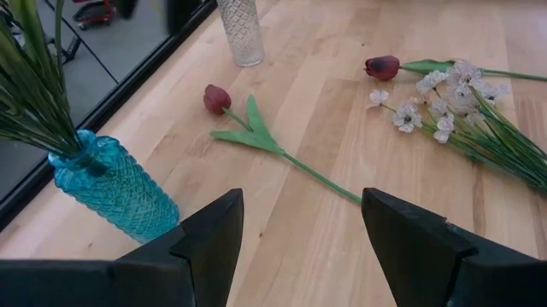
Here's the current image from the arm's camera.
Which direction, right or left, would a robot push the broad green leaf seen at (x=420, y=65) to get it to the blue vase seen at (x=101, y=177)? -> left
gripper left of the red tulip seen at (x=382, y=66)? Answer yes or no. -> yes
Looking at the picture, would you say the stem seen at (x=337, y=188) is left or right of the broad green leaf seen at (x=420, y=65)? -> left
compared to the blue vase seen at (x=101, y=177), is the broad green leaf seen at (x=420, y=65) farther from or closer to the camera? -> farther
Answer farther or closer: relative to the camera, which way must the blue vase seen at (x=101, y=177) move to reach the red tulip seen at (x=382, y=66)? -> farther
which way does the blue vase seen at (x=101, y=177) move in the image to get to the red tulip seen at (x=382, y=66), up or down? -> up
